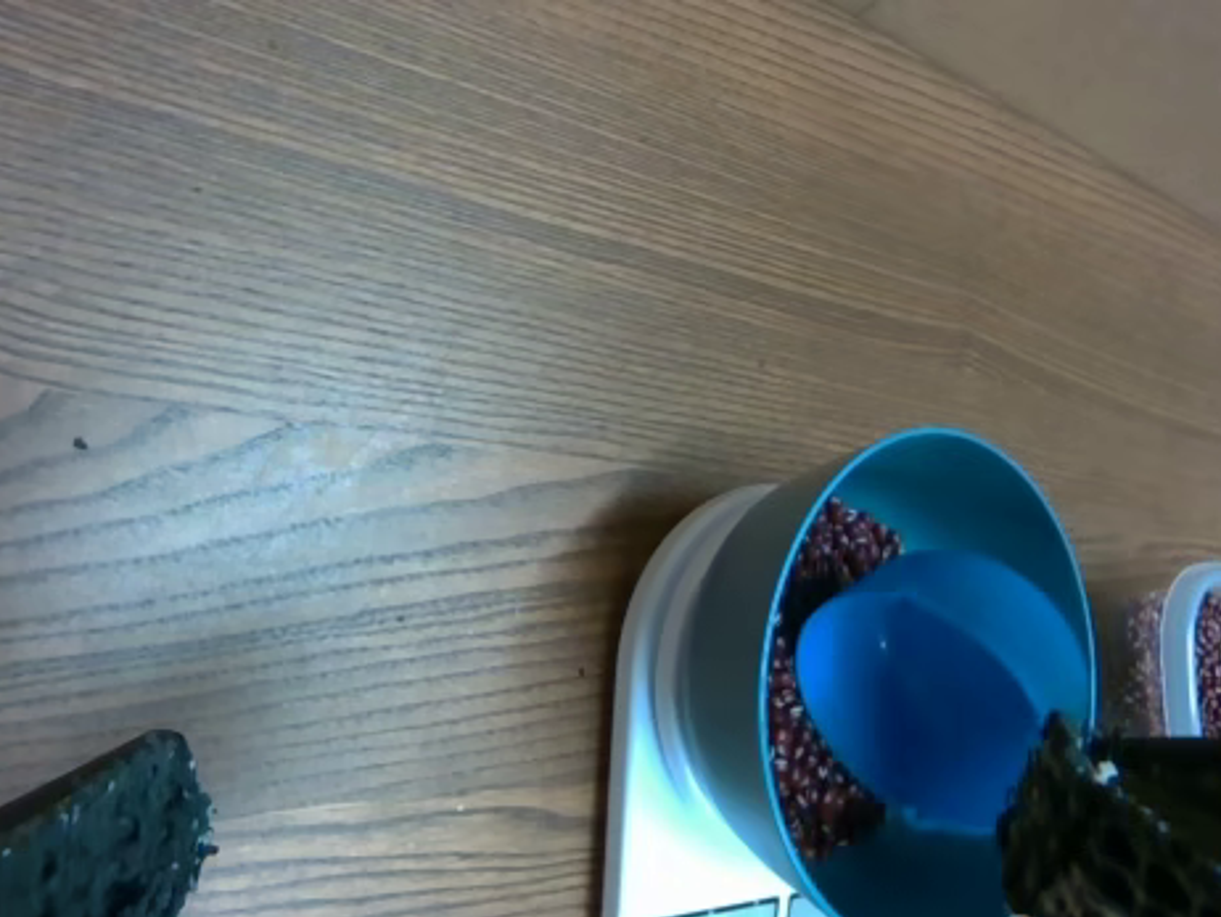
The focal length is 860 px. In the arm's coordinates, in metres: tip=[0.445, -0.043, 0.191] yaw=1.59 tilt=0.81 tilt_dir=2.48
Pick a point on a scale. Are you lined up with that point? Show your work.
Scale: pixel (693, 897)
Where the gripper would land, going straight down: (258, 666)
Offset right in the picture ≈ 0.150 m
Offset up in the picture ≈ -0.086 m
Picture right, in the arm's axes = (cos(yaw), sin(yaw)) = (cos(1.59), sin(1.59)) = (-0.019, 1.000)
Picture up, in the arm's axes = (-sin(yaw), cos(yaw)) = (-1.000, -0.019)
Move = offset right × picture right + offset up × picture up = 0.150 × (-0.019, 1.000) + (-0.086) × (-1.000, -0.019) = (0.083, 0.152) m
New position = tip + move = (0.445, -0.043) + (0.083, 0.152) = (0.528, 0.109) m
Distance to move = √(0.083² + 0.152²) = 0.173 m
Lined up (within 0.02 m)? 0.173 ≥ 0.02, so no
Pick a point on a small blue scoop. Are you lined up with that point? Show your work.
Small blue scoop: pixel (942, 656)
Where the gripper would land, going straight down: (258, 666)
Offset right in the picture ≈ 0.194 m
Offset up in the picture ≈ 0.003 m
Picture right, in the arm's axes = (cos(yaw), sin(yaw)) = (cos(1.59), sin(1.59)) = (-0.019, 1.000)
Picture up, in the arm's axes = (-sin(yaw), cos(yaw)) = (-1.000, -0.019)
Move = offset right × picture right + offset up × picture up = 0.194 × (-0.019, 1.000) + 0.003 × (-1.000, -0.019) = (-0.007, 0.194) m
New position = tip + move = (0.445, -0.043) + (-0.007, 0.194) = (0.438, 0.151) m
Distance to move = √((-0.007)² + 0.194²) = 0.194 m
Lined up (within 0.02 m)? 0.194 ≥ 0.02, so no
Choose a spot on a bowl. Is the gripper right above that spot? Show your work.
Bowl: pixel (905, 886)
Where the gripper would land, going straight down: (258, 666)
Offset right in the picture ≈ 0.204 m
Offset up in the picture ≈ -0.078 m
Picture right, in the arm's axes = (cos(yaw), sin(yaw)) = (cos(1.59), sin(1.59)) = (-0.019, 1.000)
Picture up, in the arm's axes = (-sin(yaw), cos(yaw)) = (-1.000, -0.019)
Move = offset right × picture right + offset up × picture up = 0.204 × (-0.019, 1.000) + (-0.078) × (-1.000, -0.019) = (0.074, 0.205) m
New position = tip + move = (0.445, -0.043) + (0.074, 0.205) = (0.519, 0.162) m
Distance to move = √(0.074² + 0.205²) = 0.218 m
Lined up (within 0.02 m)? 0.218 ≥ 0.02, so no
